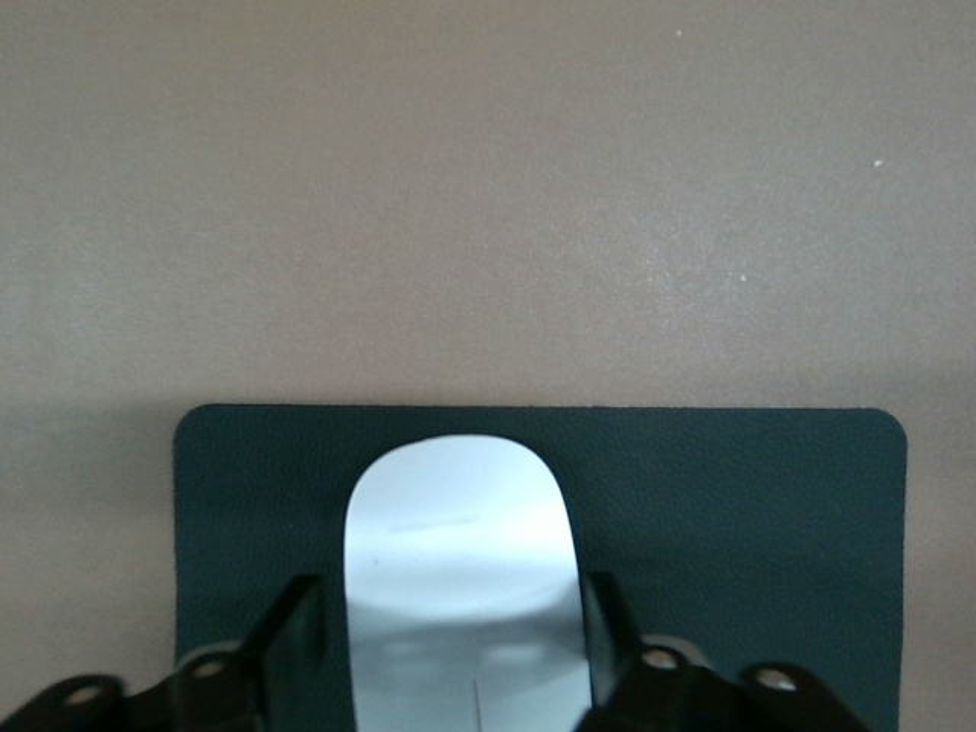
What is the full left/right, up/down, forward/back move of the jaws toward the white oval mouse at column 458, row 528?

Right: 0.2 centimeters, up: 2.4 centimeters, back: 1.3 centimeters

